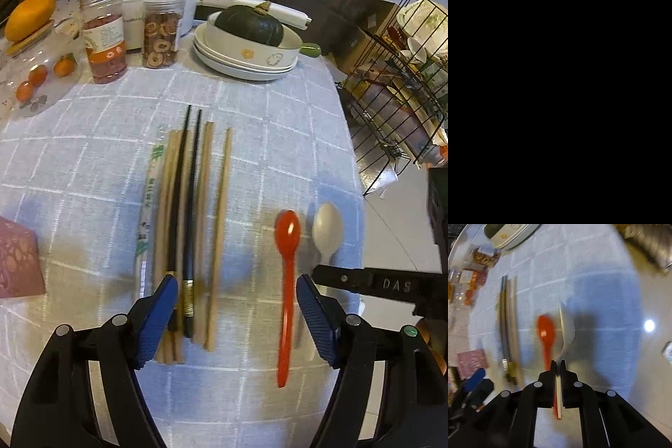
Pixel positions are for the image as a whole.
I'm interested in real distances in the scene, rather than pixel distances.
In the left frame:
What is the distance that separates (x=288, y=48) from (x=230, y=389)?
0.422 m

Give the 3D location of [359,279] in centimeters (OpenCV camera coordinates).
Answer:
(9.7, 4.0, 12.6)

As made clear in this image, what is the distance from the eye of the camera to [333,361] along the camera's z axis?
0.054 m

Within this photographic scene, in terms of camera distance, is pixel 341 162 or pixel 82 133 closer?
pixel 82 133

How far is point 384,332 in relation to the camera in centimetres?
5.8

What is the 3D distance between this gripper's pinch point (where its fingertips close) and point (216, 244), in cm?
7.1

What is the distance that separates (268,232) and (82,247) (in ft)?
0.609

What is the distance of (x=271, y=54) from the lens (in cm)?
21.0

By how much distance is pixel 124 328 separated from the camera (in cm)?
7.0

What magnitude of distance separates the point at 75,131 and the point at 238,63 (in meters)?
0.228

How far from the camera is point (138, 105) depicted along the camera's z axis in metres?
0.222

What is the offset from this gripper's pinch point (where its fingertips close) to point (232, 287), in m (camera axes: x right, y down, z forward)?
(-0.001, 0.022, 0.059)

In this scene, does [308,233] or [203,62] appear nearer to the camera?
[308,233]

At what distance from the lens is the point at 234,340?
0.175m

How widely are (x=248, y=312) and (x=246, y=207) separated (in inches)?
4.10

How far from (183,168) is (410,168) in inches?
44.99

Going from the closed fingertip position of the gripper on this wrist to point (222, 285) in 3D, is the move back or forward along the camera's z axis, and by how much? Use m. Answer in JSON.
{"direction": "forward", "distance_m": 0.058}

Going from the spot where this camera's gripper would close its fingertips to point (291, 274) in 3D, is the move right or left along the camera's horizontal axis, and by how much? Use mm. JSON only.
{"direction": "right", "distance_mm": 57}

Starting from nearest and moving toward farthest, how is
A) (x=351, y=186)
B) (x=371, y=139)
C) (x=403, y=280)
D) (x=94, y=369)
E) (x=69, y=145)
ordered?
(x=403, y=280) → (x=94, y=369) → (x=69, y=145) → (x=351, y=186) → (x=371, y=139)

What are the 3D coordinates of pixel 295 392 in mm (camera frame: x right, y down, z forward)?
(73, 182, 167)

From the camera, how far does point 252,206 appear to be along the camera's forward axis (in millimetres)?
214

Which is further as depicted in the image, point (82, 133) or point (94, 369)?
point (82, 133)

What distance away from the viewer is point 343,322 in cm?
6.5

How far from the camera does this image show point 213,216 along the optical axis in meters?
0.204

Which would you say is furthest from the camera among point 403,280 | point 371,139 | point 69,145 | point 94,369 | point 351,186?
point 371,139

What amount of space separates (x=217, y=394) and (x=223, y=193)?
202 millimetres

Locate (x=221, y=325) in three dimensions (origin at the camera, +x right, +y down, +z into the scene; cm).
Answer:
(-0.4, 9.2, 17.7)
